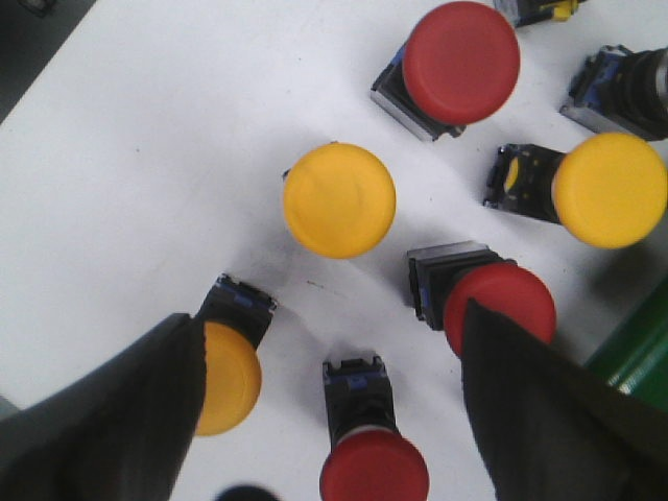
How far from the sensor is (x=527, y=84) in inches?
9.51

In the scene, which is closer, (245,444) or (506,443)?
(506,443)

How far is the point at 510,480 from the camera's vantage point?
0.092 m

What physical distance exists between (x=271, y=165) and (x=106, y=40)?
9.0 centimetres

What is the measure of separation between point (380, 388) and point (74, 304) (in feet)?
0.481

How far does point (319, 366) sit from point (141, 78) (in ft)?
0.519

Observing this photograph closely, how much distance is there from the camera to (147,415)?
0.085 meters

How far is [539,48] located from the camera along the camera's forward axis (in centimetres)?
24.0

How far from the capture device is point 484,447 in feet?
0.340

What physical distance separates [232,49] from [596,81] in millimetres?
160

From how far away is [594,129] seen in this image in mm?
242

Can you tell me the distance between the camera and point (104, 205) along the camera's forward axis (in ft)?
0.778

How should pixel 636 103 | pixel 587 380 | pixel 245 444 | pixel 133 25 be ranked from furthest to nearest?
1. pixel 245 444
2. pixel 133 25
3. pixel 636 103
4. pixel 587 380

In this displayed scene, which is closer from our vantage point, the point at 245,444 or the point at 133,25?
the point at 133,25

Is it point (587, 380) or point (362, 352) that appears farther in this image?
point (362, 352)

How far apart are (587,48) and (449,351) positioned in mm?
158

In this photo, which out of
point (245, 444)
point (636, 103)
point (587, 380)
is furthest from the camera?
point (245, 444)

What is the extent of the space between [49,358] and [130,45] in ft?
0.492

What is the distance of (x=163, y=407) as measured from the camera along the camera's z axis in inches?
3.60

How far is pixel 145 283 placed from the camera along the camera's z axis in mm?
242

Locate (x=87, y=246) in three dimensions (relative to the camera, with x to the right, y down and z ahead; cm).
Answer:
(-11.5, 0.9, 23.9)

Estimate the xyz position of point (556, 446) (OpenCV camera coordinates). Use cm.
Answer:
(3.4, 3.4, 7.9)

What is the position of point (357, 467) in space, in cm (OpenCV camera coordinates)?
(0.8, 8.2, 17.7)
